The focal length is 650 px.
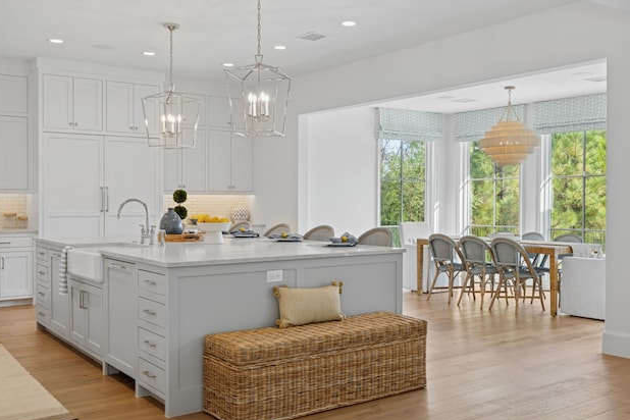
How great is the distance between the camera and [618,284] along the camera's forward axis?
5.15 metres

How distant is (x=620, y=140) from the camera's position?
5112 millimetres

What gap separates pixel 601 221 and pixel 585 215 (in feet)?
0.87

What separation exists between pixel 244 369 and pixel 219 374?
0.72 ft

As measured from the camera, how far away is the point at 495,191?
413 inches

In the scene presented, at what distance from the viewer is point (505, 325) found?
6.40 meters

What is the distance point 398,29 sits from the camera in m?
6.17

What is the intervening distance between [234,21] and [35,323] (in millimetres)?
3499

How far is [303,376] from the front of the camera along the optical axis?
3.60m

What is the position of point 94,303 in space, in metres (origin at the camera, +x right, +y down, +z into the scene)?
(-1.59, 0.67, 4.69)

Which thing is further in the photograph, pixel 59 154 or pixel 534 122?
pixel 534 122

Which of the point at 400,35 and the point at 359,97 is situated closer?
the point at 400,35

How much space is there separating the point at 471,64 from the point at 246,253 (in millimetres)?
3269

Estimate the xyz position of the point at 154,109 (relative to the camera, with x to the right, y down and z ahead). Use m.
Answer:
(-1.95, -1.22, 7.95)

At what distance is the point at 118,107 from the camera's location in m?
8.03

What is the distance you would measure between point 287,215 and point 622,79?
468 cm

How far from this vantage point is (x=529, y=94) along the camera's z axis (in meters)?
8.99

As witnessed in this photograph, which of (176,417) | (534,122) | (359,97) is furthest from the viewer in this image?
(534,122)

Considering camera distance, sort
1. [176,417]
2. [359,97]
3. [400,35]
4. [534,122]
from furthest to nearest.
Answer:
[534,122]
[359,97]
[400,35]
[176,417]

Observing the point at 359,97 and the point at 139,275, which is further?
the point at 359,97

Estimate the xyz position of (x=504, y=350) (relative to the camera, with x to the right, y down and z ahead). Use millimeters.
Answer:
(1536, 1138, 5321)

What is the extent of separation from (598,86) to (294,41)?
4.17m

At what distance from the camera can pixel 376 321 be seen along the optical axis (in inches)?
161
